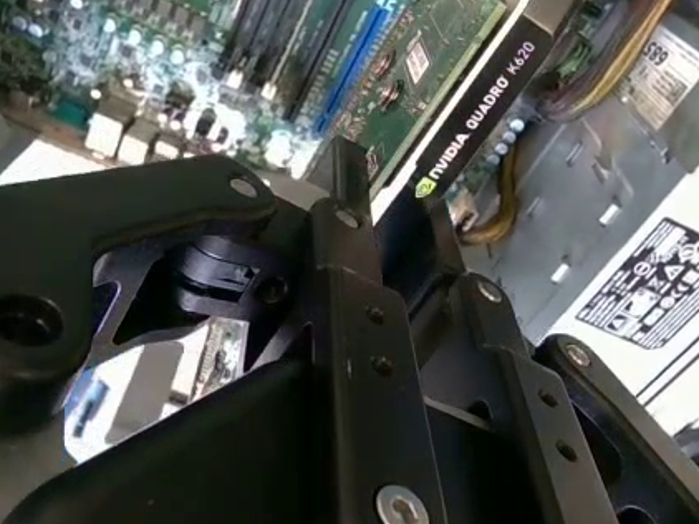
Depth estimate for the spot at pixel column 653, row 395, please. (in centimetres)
33.9 cm

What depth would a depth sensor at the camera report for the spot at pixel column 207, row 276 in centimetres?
10.8 cm

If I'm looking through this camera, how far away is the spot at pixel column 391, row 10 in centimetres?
36.5 cm

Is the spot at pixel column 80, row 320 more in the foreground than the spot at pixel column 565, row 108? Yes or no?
Yes

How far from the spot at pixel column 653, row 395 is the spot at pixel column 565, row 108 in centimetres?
15.4 cm

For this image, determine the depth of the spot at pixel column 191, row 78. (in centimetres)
39.3 cm

